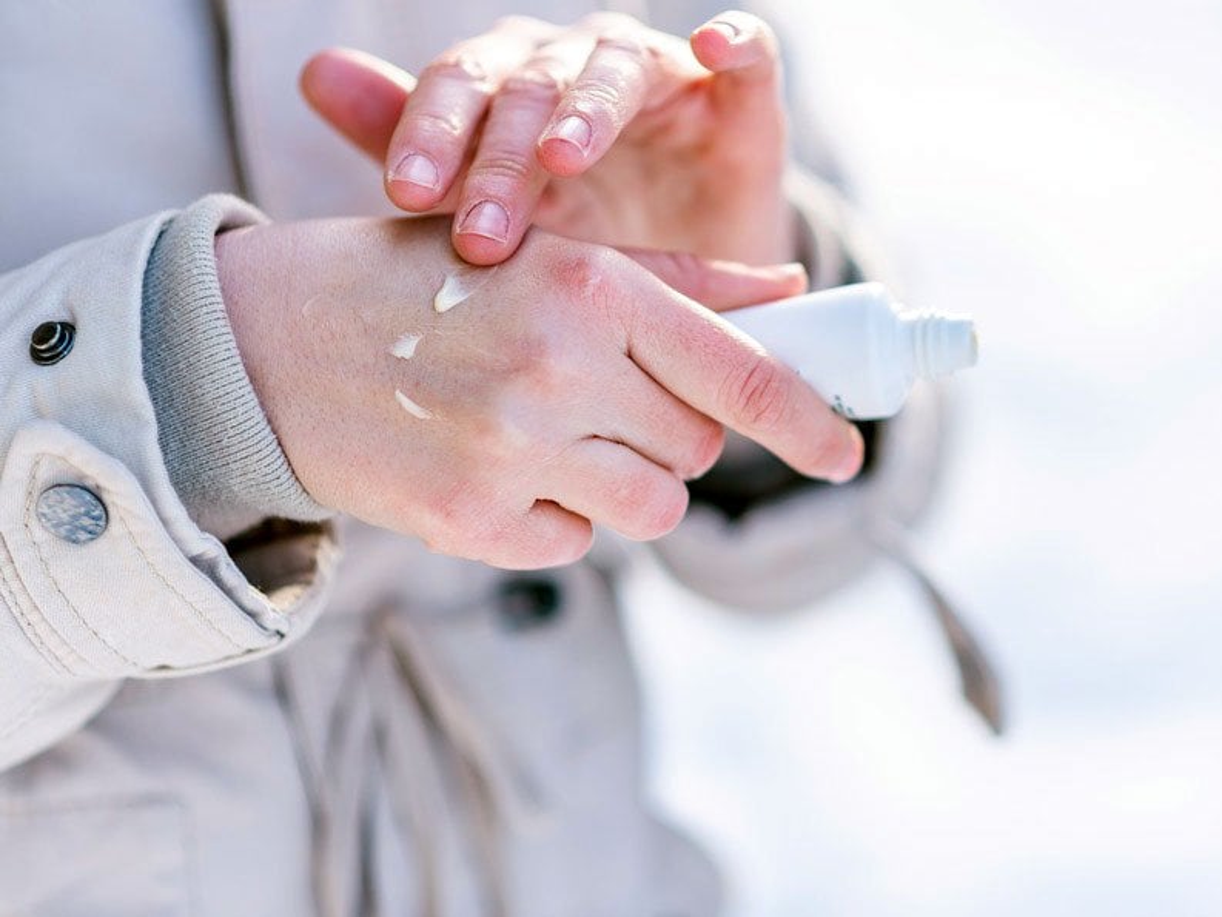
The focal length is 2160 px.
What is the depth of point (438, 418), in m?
0.496
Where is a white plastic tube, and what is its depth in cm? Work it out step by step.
Position in the image: (859, 344)
Endpoints: (723, 316), (976, 359)
Size in pixels = √((976 - 723)² + (359 - 316)²) = 257 px
Real size ≈ 6.2 cm
Distance = focal length · real size / size in pixels = 2160 · 6.2 / 257 = 52.1 cm
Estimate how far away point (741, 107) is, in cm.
58.4
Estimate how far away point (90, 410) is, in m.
0.483
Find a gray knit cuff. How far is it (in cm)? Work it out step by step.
Position in the image: (211, 384)
Endpoints: (177, 218), (242, 529)
Size in pixels = √((242 - 177)² + (529 - 218)²) = 318 px
Real size ≈ 7.3 cm
Distance = focal length · real size / size in pixels = 2160 · 7.3 / 318 = 49.6 cm
